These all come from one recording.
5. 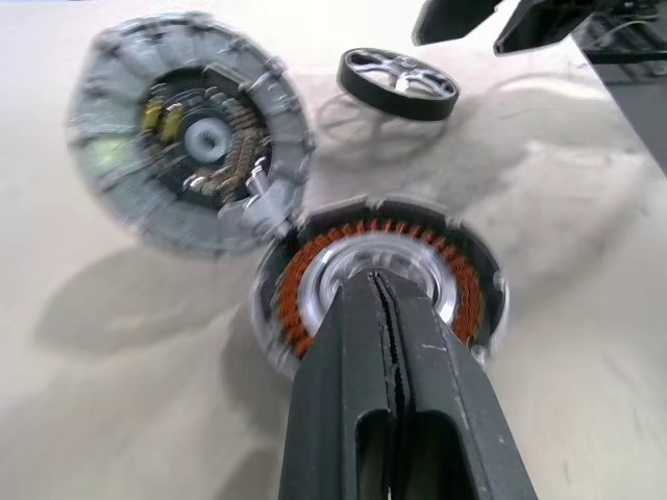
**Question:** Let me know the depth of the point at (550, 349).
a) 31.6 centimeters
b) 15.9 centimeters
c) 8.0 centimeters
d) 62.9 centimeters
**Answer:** b)

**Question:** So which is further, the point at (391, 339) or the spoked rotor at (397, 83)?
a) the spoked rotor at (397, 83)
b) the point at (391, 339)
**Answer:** a)

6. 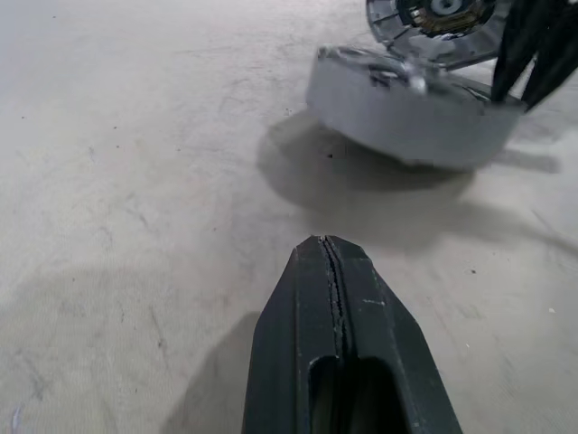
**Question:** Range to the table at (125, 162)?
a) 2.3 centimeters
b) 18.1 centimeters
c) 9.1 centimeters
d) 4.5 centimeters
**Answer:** b)

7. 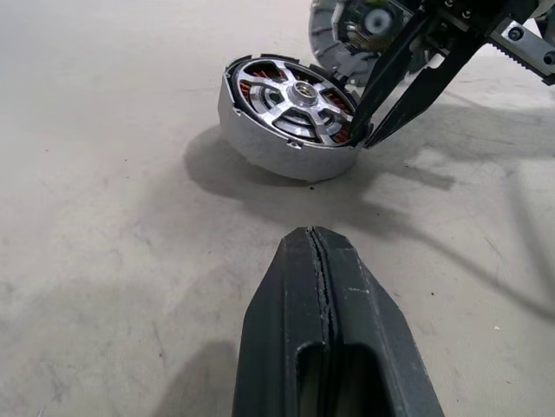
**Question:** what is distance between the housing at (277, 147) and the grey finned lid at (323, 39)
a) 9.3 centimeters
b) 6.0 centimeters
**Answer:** a)

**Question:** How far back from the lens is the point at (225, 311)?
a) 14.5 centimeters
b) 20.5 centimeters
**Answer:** a)

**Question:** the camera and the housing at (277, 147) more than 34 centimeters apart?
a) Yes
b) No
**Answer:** b)

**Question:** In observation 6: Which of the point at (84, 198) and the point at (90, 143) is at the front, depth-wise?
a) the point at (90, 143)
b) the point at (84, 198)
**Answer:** b)

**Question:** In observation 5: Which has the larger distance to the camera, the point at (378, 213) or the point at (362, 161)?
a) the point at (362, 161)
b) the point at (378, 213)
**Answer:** a)

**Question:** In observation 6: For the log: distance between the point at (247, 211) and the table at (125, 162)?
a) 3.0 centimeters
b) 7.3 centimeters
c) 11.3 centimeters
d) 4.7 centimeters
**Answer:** b)

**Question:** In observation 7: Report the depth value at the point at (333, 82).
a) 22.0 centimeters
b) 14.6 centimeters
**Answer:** a)

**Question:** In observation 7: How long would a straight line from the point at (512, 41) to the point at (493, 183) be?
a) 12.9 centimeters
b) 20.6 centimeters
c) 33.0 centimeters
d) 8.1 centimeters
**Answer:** d)

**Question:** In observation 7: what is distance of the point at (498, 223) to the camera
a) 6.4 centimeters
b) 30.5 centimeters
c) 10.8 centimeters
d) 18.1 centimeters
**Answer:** d)

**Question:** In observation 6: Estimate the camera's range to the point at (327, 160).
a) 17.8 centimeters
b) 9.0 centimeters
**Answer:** a)

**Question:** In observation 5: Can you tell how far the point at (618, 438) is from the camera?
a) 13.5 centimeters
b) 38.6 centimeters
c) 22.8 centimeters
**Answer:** a)

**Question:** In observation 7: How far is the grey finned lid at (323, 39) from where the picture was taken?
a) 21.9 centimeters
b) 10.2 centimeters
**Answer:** a)

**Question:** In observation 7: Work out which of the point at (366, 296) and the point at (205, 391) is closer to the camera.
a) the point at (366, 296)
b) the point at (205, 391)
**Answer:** a)

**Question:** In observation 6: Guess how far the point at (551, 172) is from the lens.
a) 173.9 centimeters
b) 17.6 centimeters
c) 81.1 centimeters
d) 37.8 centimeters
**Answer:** b)

